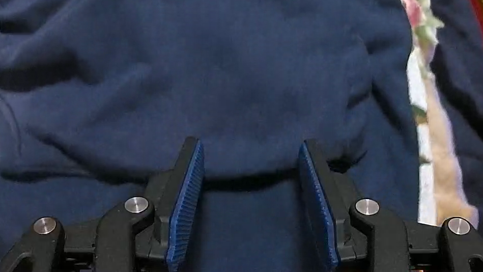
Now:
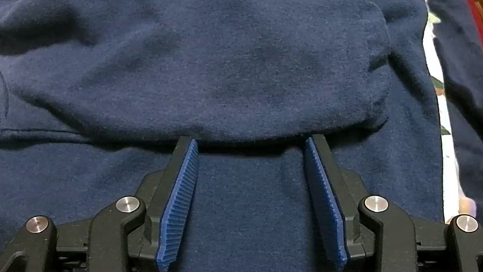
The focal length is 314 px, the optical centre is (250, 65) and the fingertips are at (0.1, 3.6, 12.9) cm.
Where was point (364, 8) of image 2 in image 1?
[345, 44]
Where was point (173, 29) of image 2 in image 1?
[167, 69]
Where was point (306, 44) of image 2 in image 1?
[289, 83]
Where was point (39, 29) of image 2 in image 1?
[45, 69]
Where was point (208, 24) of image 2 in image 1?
[199, 63]
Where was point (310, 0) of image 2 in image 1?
[293, 38]
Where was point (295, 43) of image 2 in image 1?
[278, 82]
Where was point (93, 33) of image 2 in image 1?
[94, 73]
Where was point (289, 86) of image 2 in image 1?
[272, 125]
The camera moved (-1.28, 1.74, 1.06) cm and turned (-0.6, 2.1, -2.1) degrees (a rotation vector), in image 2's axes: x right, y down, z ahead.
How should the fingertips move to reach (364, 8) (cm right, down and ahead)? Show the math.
Match in image 1: (345, 44)
Lens distortion: small
Corrected for the turn = (345, 44) rotated by (0.6, -2.1, 2.1) degrees = (333, 44)
Disparity in y = 44 - 8 = 36 px
Pixels from centre = 44 - 65 = -21 px
Depth = (focal length * move down - pixels from centre * move ahead) / disparity = (314 * 1.74 - (-21) * 1.06) / 36 = (546.36 - (-22.26)) / 36 = 568.62 / 36 = 15.8 cm
Right of the camera: about 6.1 cm
Down from the camera: about -3.0 cm
Offset = (right, down, depth) - fingertips = (6.1, -3.0, 15.8) - (0.1, 3.6, 12.9) = (6.0, -6.6, 2.9) cm
Would the fingertips close on that exact spot? no
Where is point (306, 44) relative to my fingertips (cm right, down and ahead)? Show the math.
Match in image 1: (289, 83)
Lens distortion: small
Corrected for the turn = (289, 83) rotated by (0.6, -2.1, 2.1) degrees = (277, 81)
Disparity in y = 81 - 44 = 37 px
Pixels from centre = 81 - 65 = 16 px
Depth = (focal length * move down - pixels from centre * move ahead) / disparity = (314 * 1.74 - 16 * 1.06) / 37 = (546.36 - 16.96) / 37 = 529.4 / 37 = 14.3 cm
Right of the camera = (x - centre x) * depth / focal length = (306 - 250) * 14.3 / 314 = 2.6 cm
Down from the camera = (y - centre y) * depth / focal length = (44 - 65) * 14.3 / 314 = -1.0 cm
Offset = (right, down, depth) - fingertips = (2.6, -1.0, 14.3) - (0.1, 3.6, 12.9) = (2.5, -4.6, 1.4) cm
Would the fingertips close on that exact spot? no
